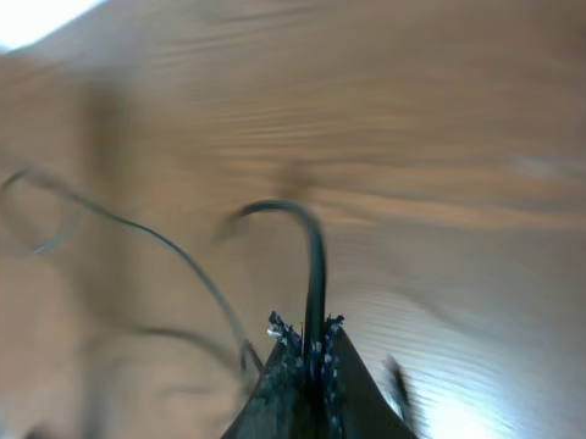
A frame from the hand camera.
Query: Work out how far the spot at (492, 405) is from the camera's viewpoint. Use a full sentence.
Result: From the viewpoint of this photo, the spot at (492, 405) is 248 mm away.
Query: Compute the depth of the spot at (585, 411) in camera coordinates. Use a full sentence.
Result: Looking through the camera, the spot at (585, 411) is about 219 mm away.
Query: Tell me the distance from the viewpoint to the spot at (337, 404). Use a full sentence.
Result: Looking through the camera, the spot at (337, 404) is about 63 mm away.
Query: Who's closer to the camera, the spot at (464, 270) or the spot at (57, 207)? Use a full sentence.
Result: Between the spot at (464, 270) and the spot at (57, 207), the one more in the foreground is the spot at (464, 270).
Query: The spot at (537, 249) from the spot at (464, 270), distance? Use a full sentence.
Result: distance from the spot at (537, 249) to the spot at (464, 270) is roughly 46 mm
